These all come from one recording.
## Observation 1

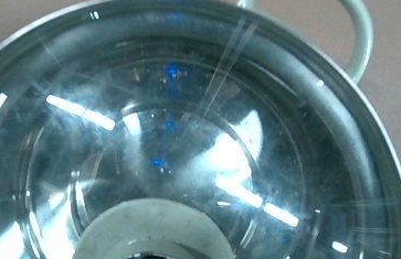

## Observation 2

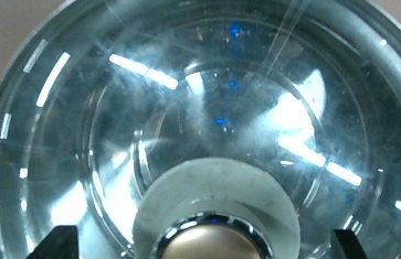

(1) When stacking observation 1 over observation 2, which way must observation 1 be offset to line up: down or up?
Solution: Up.
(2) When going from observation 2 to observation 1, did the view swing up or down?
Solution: Up.
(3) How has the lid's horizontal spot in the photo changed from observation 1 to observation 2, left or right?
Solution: Right.
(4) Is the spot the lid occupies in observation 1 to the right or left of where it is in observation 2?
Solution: Left.
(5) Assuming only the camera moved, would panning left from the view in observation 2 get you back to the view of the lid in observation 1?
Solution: No.
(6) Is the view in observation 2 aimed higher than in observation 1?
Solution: No.
